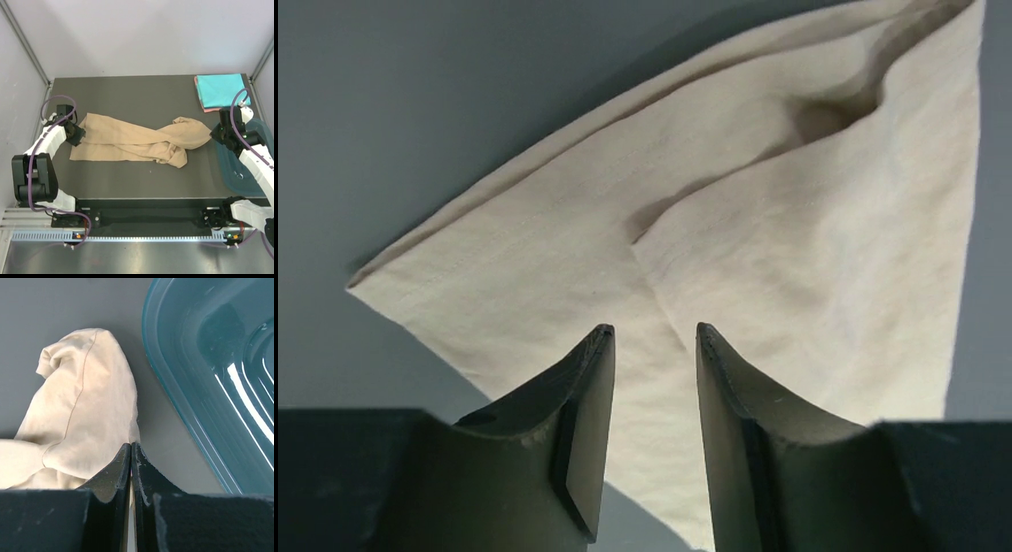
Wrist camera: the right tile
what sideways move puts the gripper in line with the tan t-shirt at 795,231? I'd say 2.4 in right.
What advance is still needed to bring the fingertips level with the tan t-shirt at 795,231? 2.4 in.
